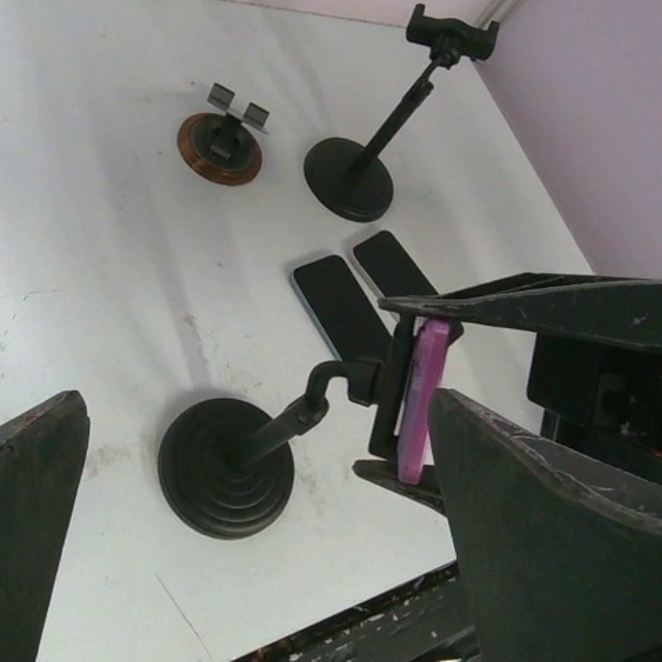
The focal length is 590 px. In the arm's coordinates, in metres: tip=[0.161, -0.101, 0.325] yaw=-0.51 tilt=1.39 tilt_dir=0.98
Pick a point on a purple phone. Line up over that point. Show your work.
Purple phone: pixel (430, 352)
Where the gripper would land: (79, 560)
Gap right in the image ~ 0.094 m
Gap up in the image ~ 0.050 m
Image right, in the arm's axes = (cos(yaw), sin(yaw)) = (cos(-0.51), sin(-0.51)) = (0.873, -0.488)
Image up, in the arm's axes = (-sin(yaw), cos(yaw)) = (0.488, 0.873)
Move = gap right * image right + gap up * image up = 0.094 * (0.873, -0.488) + 0.050 * (0.488, 0.873) = (0.106, -0.002) m
New position = tip + move = (0.161, -0.101) + (0.106, -0.002) = (0.267, -0.103) m
Length of the move = sqrt(0.106**2 + (-0.002)**2) = 0.106 m
Lined up to begin with (within 0.02 m)? 0.106 >= 0.02, so no
